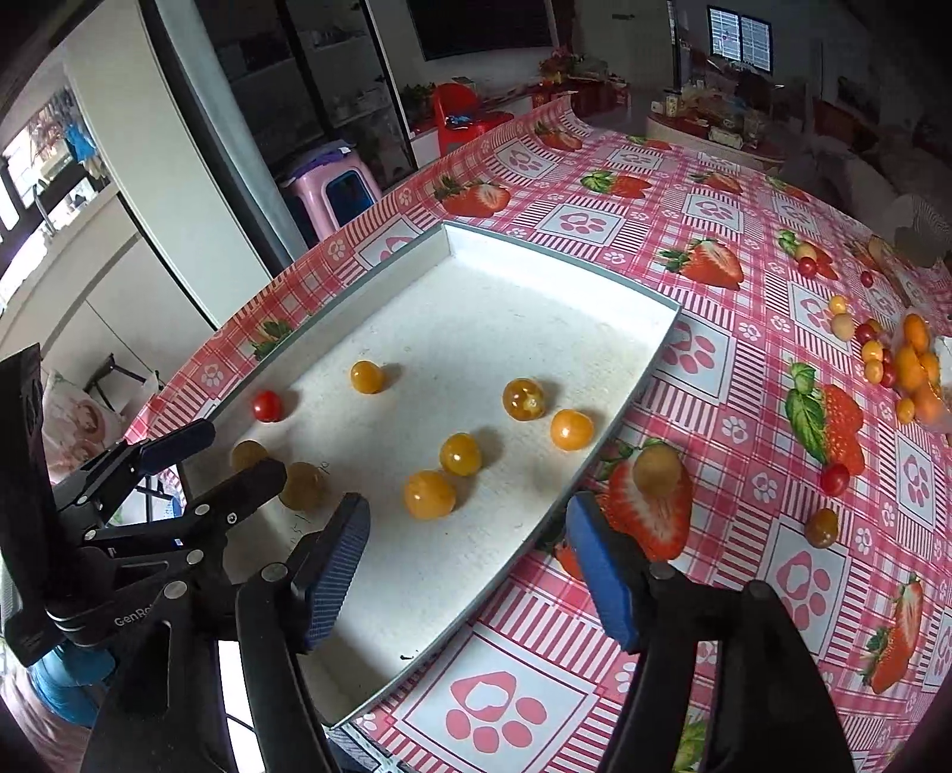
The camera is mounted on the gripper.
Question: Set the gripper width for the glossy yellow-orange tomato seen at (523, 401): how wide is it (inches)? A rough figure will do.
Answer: Approximately 1 inch.

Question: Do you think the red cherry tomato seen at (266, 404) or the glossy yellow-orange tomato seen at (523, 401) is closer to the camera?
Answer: The closer one is the glossy yellow-orange tomato.

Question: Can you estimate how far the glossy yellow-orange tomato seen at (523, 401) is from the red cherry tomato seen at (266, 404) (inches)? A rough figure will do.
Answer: Around 7 inches.

